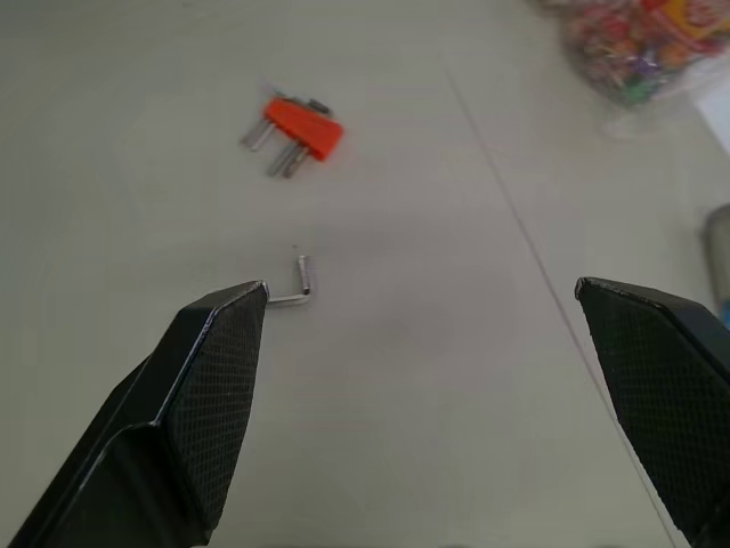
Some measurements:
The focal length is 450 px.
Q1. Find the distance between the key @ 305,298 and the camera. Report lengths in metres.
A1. 0.252 m.

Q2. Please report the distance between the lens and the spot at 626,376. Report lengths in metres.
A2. 0.083 m.

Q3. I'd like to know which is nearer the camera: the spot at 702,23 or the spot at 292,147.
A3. The spot at 292,147.

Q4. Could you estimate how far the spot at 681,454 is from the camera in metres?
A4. 0.068 m.

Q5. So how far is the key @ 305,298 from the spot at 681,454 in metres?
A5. 0.201 m.

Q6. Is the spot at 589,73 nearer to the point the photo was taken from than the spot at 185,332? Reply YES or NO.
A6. NO.

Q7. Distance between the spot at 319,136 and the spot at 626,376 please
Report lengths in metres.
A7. 0.261 m.

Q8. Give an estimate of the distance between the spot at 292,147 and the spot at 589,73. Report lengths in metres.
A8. 0.353 m.

